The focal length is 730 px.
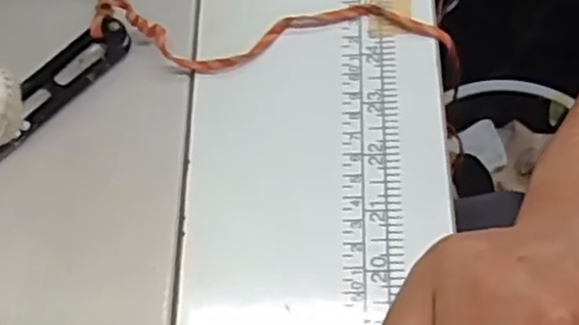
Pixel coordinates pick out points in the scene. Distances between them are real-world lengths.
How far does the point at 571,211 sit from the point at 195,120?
156 millimetres

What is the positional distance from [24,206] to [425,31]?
0.183m

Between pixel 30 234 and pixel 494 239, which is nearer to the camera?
pixel 494 239

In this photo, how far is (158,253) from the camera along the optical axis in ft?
0.939

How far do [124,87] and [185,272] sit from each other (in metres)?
0.090

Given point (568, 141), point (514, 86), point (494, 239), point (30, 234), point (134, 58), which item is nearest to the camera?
point (494, 239)

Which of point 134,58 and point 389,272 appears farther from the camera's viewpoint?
point 134,58

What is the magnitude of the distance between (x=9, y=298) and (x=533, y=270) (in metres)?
0.195

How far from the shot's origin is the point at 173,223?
0.954 ft

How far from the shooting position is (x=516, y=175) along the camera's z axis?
86.4cm

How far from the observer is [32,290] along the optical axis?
0.285 metres

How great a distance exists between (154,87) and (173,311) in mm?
102

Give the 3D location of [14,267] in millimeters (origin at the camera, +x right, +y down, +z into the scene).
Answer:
(-107, 41, 290)

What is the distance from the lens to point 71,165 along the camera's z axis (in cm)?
30.5

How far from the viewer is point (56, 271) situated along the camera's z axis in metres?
0.288

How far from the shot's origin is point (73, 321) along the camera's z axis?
0.279 metres

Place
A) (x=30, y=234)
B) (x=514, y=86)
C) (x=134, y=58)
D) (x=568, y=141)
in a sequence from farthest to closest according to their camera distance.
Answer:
(x=514, y=86), (x=134, y=58), (x=30, y=234), (x=568, y=141)

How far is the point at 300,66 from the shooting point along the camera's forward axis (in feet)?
1.056

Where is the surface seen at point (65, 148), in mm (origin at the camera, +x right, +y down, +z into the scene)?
(-92, -5, 308)

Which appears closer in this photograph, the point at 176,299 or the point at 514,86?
the point at 176,299

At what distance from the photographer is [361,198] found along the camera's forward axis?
0.943ft

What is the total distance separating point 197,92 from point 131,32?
0.140ft

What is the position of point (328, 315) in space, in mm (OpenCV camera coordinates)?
(15, 57, 267)
